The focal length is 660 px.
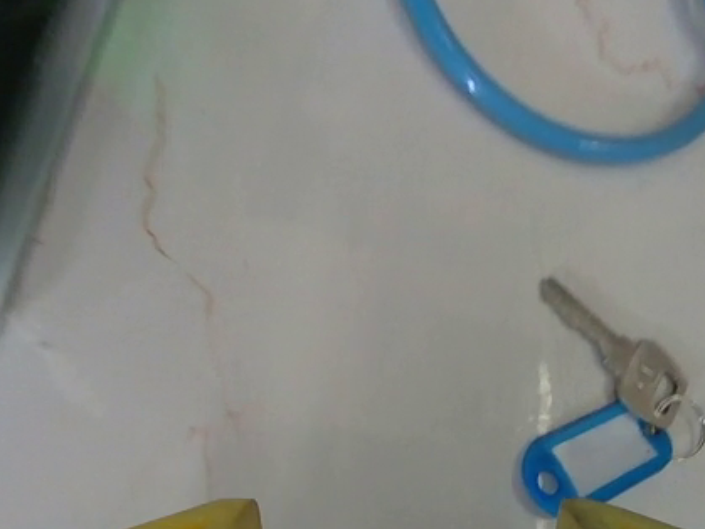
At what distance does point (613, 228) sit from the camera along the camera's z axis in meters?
0.201

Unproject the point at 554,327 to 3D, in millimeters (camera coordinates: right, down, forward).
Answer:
(57, 18, 182)

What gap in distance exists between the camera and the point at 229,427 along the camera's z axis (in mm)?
149

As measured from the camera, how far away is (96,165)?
0.162 m

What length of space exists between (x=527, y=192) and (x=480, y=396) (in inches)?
2.57

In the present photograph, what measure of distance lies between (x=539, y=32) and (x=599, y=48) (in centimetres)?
2.4

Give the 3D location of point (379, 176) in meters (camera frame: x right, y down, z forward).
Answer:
(0.008, -0.024, 0.184)

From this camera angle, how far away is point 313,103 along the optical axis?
0.186 metres

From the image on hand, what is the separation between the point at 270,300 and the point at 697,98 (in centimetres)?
17.7

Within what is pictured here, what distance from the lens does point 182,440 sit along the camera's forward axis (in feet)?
0.475

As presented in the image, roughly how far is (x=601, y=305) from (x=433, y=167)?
64 mm

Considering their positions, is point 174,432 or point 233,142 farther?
point 233,142

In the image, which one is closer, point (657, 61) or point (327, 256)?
point (327, 256)

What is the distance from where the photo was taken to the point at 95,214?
15.8 cm

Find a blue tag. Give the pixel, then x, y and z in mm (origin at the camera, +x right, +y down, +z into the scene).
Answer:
(604,427), at (69, 44, 175)

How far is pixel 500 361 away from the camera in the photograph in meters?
0.173

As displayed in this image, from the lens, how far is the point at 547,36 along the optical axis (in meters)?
0.223

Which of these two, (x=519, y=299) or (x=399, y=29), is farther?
(x=399, y=29)

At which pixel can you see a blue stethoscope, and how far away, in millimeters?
[606,147], 202 millimeters
